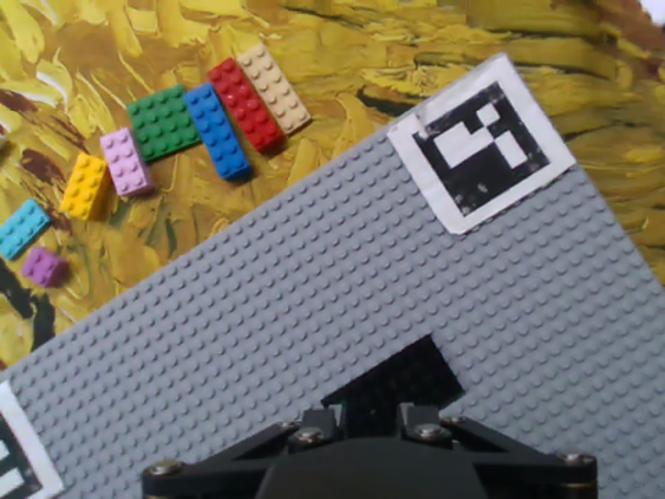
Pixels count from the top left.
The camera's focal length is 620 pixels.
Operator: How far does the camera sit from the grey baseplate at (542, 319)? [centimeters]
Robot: 30
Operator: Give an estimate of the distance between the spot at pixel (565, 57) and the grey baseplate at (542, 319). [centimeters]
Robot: 13
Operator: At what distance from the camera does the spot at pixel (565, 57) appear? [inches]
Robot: 12
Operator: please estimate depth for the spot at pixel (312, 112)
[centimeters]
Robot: 32
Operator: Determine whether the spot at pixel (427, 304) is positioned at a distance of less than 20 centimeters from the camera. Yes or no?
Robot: no
